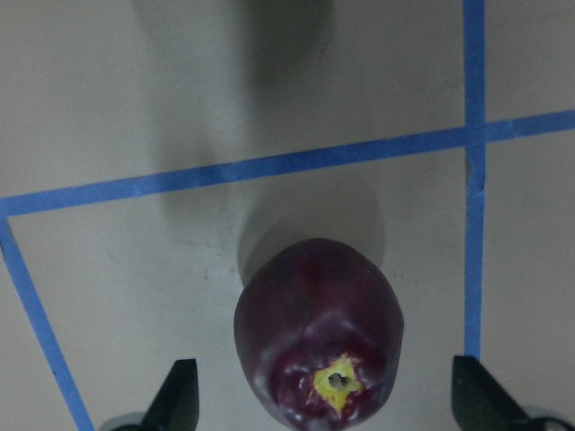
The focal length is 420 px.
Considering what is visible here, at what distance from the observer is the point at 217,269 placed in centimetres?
21.9

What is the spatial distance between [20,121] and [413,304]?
0.218 meters

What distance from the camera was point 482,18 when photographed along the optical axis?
184mm

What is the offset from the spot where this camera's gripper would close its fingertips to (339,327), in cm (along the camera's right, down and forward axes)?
(0.7, -1.5, 0.1)

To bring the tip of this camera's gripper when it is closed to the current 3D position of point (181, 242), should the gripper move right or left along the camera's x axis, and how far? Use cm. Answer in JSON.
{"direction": "left", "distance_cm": 6.7}

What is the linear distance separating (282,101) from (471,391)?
0.137 m

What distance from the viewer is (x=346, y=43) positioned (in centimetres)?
18.4

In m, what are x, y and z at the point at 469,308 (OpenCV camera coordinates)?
(0.103, 0.053, 0.240)

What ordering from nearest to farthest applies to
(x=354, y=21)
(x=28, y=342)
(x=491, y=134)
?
(x=354, y=21), (x=491, y=134), (x=28, y=342)

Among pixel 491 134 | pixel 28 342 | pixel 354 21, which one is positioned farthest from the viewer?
pixel 28 342

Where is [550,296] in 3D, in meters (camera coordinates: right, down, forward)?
(0.151, 0.046, 0.241)

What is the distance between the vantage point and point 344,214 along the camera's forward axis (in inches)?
8.40

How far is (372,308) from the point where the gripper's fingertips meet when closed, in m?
0.030

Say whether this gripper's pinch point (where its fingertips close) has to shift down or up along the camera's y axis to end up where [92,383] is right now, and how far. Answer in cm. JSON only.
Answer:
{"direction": "down", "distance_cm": 3.8}

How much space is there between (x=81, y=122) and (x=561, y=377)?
31.4cm

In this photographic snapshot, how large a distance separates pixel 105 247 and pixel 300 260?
10.2 centimetres

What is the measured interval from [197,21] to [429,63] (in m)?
0.104

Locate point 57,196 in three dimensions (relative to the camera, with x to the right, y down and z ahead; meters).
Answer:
(-0.111, -0.010, 0.198)

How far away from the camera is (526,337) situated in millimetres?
250

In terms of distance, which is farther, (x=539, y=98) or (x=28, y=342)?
(x=28, y=342)

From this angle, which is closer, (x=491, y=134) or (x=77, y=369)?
(x=491, y=134)

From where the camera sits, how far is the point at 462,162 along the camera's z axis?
0.681 ft

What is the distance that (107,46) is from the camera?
0.178m

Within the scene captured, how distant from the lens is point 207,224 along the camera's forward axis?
20.9cm

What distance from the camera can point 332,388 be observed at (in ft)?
0.534

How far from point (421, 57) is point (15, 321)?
0.801ft

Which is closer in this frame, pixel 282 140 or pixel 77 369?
pixel 282 140
